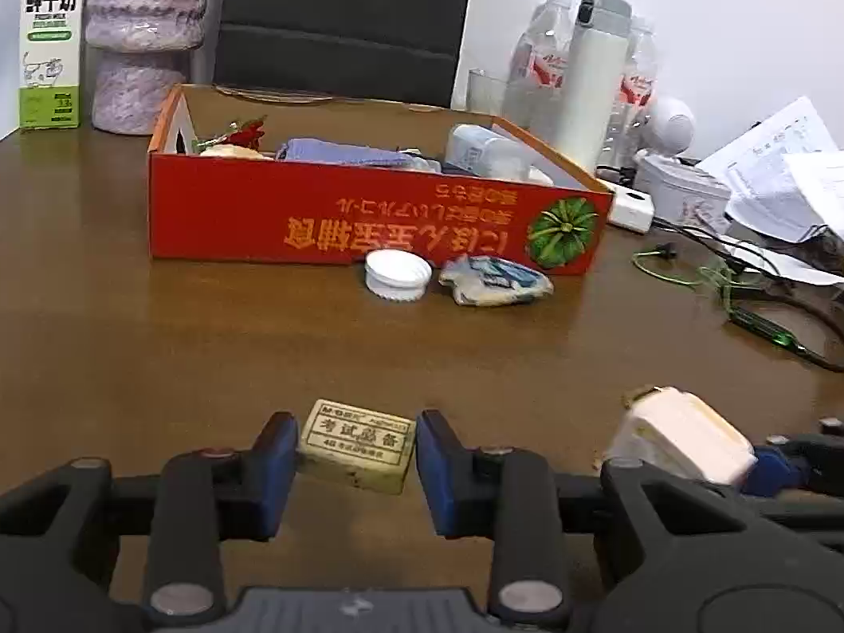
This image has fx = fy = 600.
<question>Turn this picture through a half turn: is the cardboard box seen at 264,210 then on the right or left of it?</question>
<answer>right</answer>
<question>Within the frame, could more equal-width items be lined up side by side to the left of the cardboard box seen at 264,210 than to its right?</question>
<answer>no</answer>
